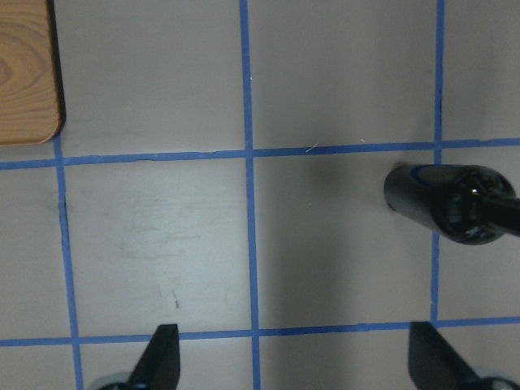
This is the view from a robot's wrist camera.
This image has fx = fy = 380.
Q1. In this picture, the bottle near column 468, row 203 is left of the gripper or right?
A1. right

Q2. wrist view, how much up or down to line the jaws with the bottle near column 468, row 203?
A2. up 3.5 cm

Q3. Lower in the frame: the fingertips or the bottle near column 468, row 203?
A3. the fingertips

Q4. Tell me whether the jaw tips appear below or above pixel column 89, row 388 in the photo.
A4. above

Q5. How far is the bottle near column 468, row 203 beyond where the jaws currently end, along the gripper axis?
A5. 16.0 cm

